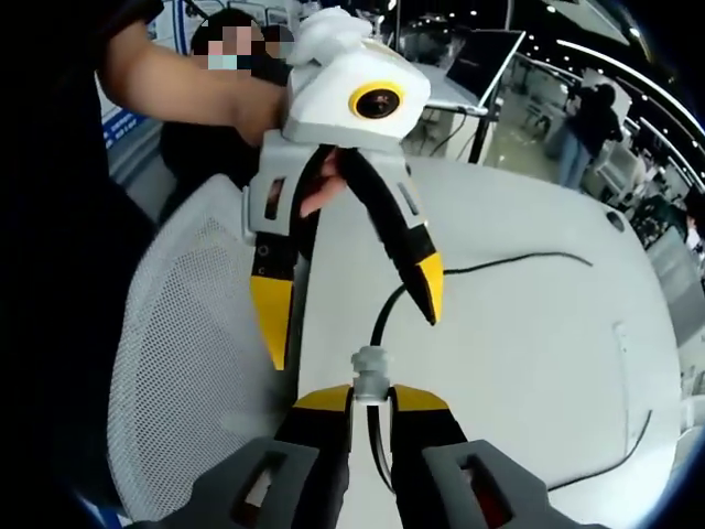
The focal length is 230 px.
From the viewpoint of this photo, pixel (294,339) is 29 cm away.
Of pixel (220,405) and pixel (501,126), the one farther from the camera is pixel (501,126).
When pixel (167,311) and pixel (548,327) are compared by distance to the camera, the closer is pixel (167,311).
